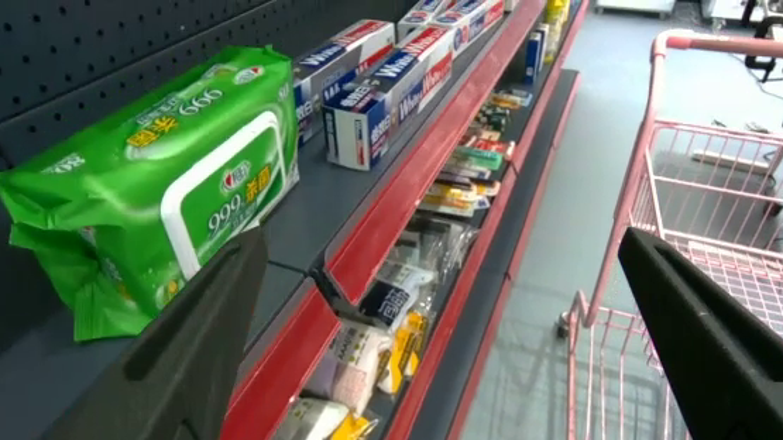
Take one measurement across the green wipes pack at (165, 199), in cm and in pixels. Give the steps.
True size ≈ 18.8 cm
Opposite edges: (43, 267), (296, 128)
Apparent size = √((296 - 43)² + (267 - 128)²) = 289 px
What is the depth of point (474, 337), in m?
1.23
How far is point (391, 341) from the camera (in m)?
0.70
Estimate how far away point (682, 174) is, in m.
2.03
